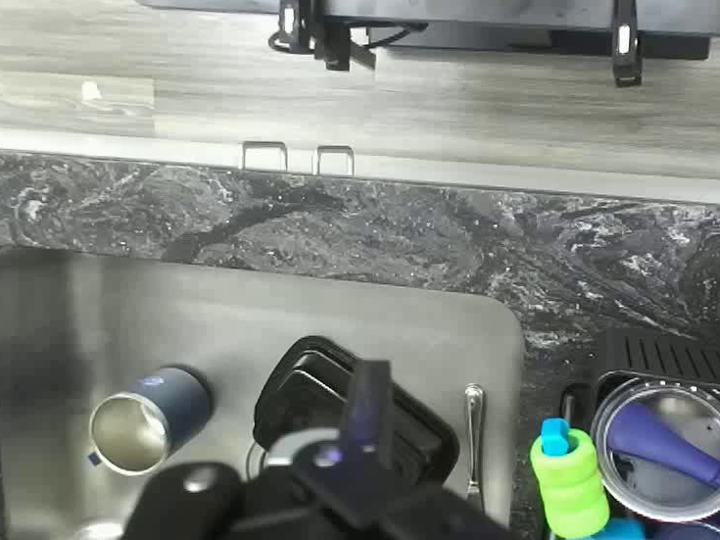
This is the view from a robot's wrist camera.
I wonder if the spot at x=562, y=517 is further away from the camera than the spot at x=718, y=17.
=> Nope
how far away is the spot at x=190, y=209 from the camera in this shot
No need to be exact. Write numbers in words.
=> Six hundred fifty-five millimetres
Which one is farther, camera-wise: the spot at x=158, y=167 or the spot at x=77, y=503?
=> The spot at x=77, y=503
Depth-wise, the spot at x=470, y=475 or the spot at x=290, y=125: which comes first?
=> The spot at x=470, y=475
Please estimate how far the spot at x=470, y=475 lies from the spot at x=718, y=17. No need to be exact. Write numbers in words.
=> Five hundred thirteen millimetres
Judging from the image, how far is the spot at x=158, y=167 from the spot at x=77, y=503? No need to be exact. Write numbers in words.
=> Five hundred five millimetres
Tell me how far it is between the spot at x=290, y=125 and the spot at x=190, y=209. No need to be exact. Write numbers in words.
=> Eight hundred forty-three millimetres
